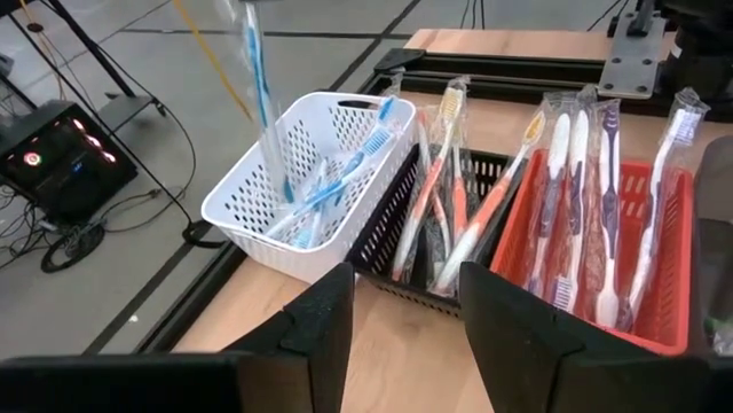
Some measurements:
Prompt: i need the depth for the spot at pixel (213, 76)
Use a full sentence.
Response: The depth of the spot at pixel (213, 76) is 109.9 inches.

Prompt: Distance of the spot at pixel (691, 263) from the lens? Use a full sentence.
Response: The spot at pixel (691, 263) sits 9.1 inches from the camera.

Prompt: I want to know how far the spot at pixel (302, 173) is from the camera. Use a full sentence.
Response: In this image, the depth of the spot at pixel (302, 173) is roughly 17.3 inches.

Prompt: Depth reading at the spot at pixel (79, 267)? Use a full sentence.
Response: From the viewpoint of this photo, the spot at pixel (79, 267) is 68.6 inches away.

